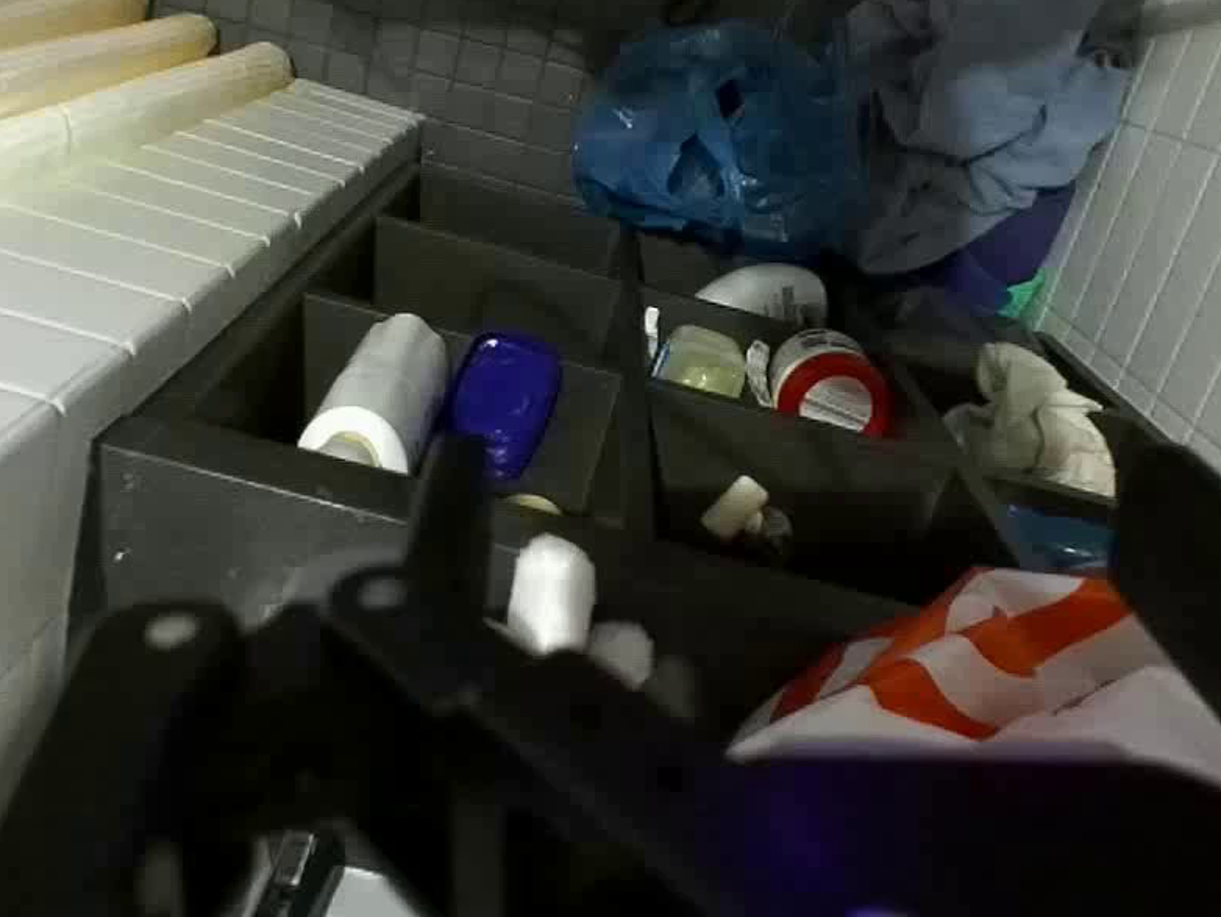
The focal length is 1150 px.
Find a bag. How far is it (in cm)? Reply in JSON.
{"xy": [715, 125], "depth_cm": 122.0}
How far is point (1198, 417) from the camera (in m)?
1.089
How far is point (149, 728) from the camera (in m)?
0.092
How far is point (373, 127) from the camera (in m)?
1.282
